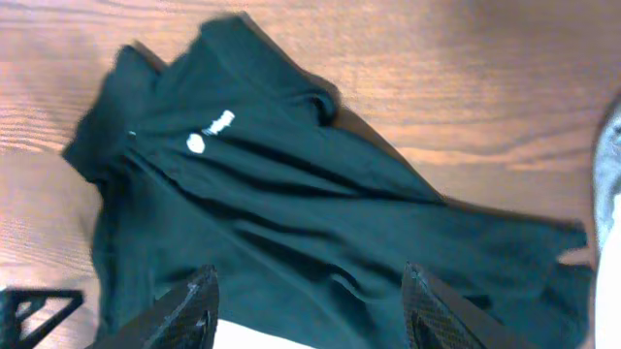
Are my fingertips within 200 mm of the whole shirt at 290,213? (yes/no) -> No
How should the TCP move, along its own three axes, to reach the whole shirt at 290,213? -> Left 23 mm; down 141 mm; forward 270 mm
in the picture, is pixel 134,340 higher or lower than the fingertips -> Lower
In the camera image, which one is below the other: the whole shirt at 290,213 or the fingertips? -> The fingertips
